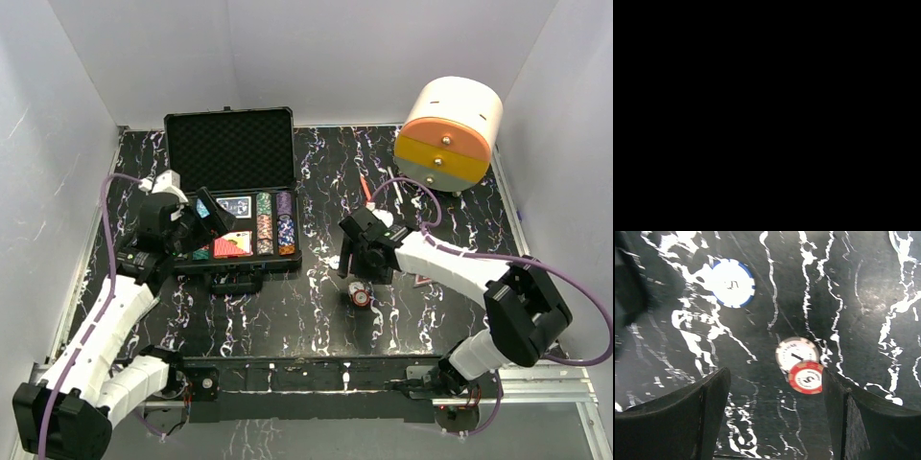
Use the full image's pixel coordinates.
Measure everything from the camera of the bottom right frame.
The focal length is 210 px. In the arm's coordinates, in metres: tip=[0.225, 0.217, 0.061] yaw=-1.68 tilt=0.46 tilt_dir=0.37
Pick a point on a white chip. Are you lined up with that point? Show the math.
White chip: pixel (795, 351)
Spot straight below the gripper: (787, 344)
Error right in the image: about 0.008 m
Error up in the image: about -0.007 m
Image right, in the arm's axes = (cos(yaw), sin(yaw)) = (cos(-1.68), sin(-1.68)) = (-0.109, -0.994)
Image up, in the arm's axes = (-sin(yaw), cos(yaw)) = (0.994, -0.109)
Move = error right * image right + error up * image up = 0.008 * (-0.109, -0.994) + (-0.007) * (0.994, -0.109) = (-0.008, -0.007) m
Target = tip + move = (0.225, 0.217) + (-0.008, -0.007) = (0.217, 0.210) m
Distance to move = sqrt((-0.008)^2 + (-0.007)^2) = 0.011 m
Lined up (within 0.02 m)? 0.011 < 0.02, so yes
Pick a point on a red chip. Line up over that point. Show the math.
Red chip: pixel (805, 377)
Spot straight below the gripper: (787, 344)
Error right in the image: about 0.018 m
Error up in the image: about -0.033 m
Image right, in the arm's axes = (cos(yaw), sin(yaw)) = (cos(-1.68), sin(-1.68)) = (-0.109, -0.994)
Image up, in the arm's axes = (-sin(yaw), cos(yaw)) = (0.994, -0.109)
Move = error right * image right + error up * image up = 0.018 * (-0.109, -0.994) + (-0.033) * (0.994, -0.109) = (-0.035, -0.014) m
Target = tip + move = (0.225, 0.217) + (-0.035, -0.014) = (0.190, 0.203) m
Distance to move = sqrt((-0.035)^2 + (-0.014)^2) = 0.038 m
Lined up before the move (within 0.02 m)? 0.038 >= 0.02, so no
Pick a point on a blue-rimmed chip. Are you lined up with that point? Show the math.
Blue-rimmed chip: pixel (733, 283)
Spot straight below the gripper: (787, 344)
Error right in the image: about -0.045 m
Error up in the image: about 0.052 m
Image right, in the arm's axes = (cos(yaw), sin(yaw)) = (cos(-1.68), sin(-1.68)) = (-0.109, -0.994)
Image up, in the arm's axes = (-sin(yaw), cos(yaw)) = (0.994, -0.109)
Move = error right * image right + error up * image up = -0.045 * (-0.109, -0.994) + 0.052 * (0.994, -0.109) = (0.057, 0.039) m
Target = tip + move = (0.225, 0.217) + (0.057, 0.039) = (0.282, 0.256) m
Distance to move = sqrt(0.057^2 + 0.039^2) = 0.069 m
Lined up (within 0.02 m)? 0.069 >= 0.02, so no
